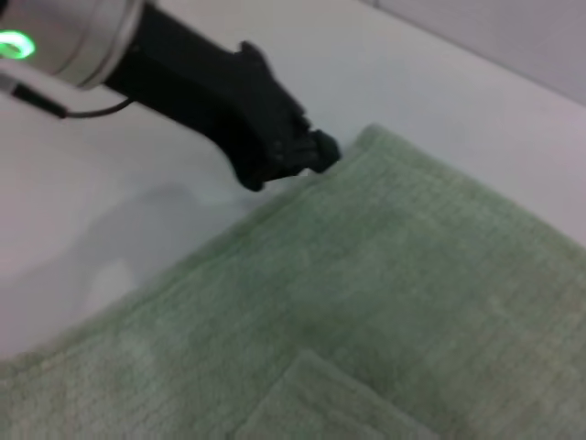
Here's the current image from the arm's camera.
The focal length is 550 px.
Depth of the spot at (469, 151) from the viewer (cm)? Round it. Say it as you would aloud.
forty-two centimetres
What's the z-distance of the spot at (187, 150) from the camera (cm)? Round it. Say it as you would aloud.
forty-five centimetres
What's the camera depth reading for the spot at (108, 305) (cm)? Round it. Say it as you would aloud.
thirty-five centimetres
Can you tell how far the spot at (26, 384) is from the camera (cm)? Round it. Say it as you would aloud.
thirty-one centimetres
